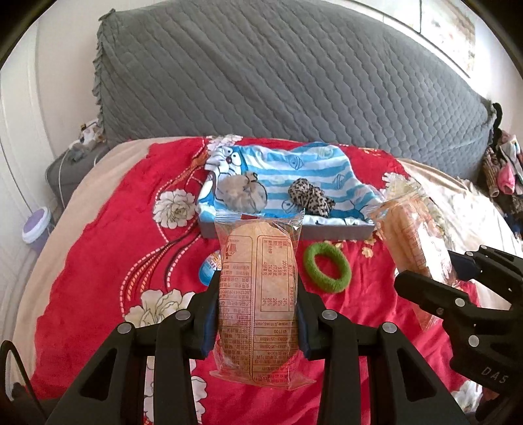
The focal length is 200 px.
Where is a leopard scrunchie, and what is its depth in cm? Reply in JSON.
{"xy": [311, 196], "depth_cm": 34.4}
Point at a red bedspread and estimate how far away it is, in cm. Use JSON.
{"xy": [108, 235], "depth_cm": 28.9}
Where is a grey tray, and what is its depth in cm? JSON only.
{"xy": [327, 230], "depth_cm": 31.5}
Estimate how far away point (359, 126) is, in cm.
61.8
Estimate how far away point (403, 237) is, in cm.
10.2
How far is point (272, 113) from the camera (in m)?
0.597
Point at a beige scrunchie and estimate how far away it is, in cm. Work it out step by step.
Position in the image: (242, 193)
Endpoints: (219, 200), (265, 189)
Size in the image = √((265 - 219)² + (200 - 189)²) = 47 px
Physical size ≈ 8.6 cm
Distance from the camera = focal length · physical size / size in the image = 200 · 8.6 / 47 = 36.6 cm
